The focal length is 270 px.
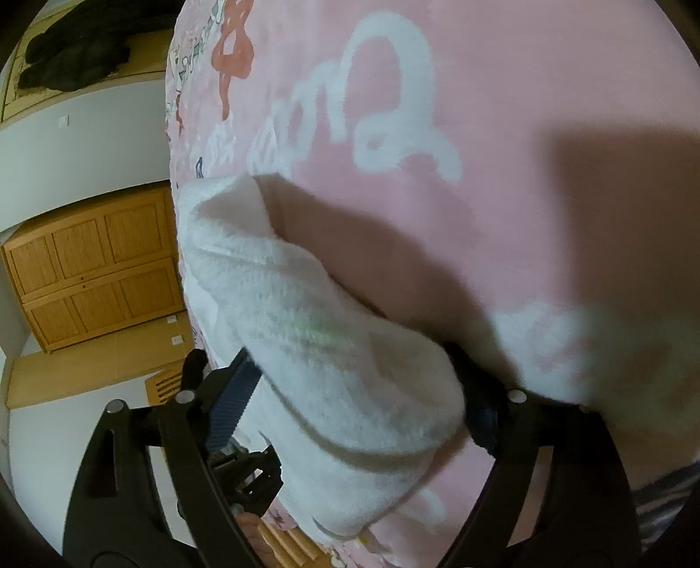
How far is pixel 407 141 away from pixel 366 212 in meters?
0.034

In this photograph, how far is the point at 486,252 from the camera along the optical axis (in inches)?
2.92

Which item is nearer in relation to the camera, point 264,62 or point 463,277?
point 463,277

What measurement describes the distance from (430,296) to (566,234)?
52mm

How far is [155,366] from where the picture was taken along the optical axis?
1.459 meters

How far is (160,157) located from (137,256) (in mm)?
750

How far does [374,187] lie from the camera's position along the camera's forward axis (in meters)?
0.101

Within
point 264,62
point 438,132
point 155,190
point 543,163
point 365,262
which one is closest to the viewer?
point 543,163

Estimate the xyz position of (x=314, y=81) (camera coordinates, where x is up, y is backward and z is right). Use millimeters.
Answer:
(95, -109, -18)

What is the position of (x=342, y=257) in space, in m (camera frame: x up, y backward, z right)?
(0.007, -0.128, -0.004)

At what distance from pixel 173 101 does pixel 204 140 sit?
75.5 cm

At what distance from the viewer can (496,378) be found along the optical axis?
79 millimetres

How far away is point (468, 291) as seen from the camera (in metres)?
0.082

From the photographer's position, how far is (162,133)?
1.428 meters

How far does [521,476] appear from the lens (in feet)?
0.129

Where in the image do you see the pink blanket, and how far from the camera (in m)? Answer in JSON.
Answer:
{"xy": [503, 131], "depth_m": 0.059}

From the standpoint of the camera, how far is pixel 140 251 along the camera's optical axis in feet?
5.063

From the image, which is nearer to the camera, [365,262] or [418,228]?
[418,228]
